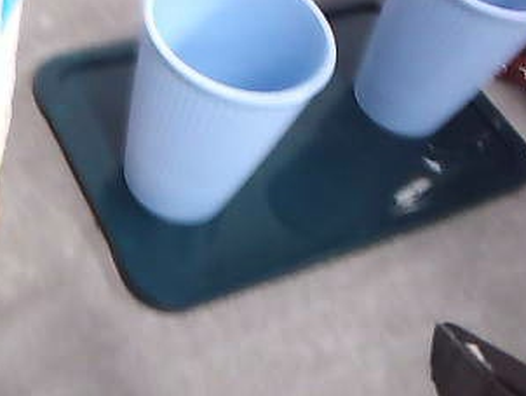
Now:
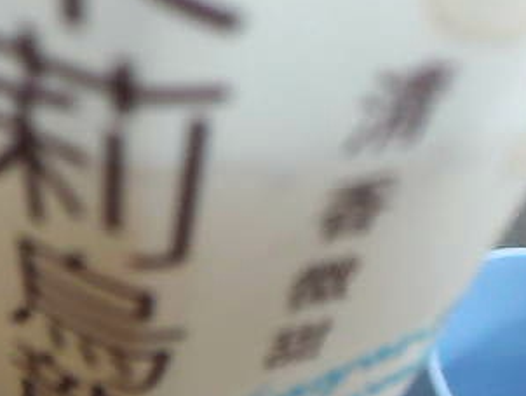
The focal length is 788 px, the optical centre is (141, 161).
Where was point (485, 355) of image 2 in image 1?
[194, 35]
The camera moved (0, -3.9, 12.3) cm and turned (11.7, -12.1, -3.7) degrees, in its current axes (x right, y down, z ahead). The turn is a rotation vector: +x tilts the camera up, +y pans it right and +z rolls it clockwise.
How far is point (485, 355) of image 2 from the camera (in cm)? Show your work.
In image 1: (194, 35)
Lens distortion: small
Corrected for the turn = (194, 35) rotated by (-11.7, 12.1, 3.7) degrees = (368, 205)
Disparity in y = 205 − 355 = -150 px
Pixels from centre = 205 − 161 = 44 px
Depth = (focal length × move down − pixels from centre × move ahead) / disparity = (788 × (-3.9) − 44 × 12.3) / (-150) = (-3073.2 − 541.2) / (-150) = -3614.4 / (-150) = 24.1 cm
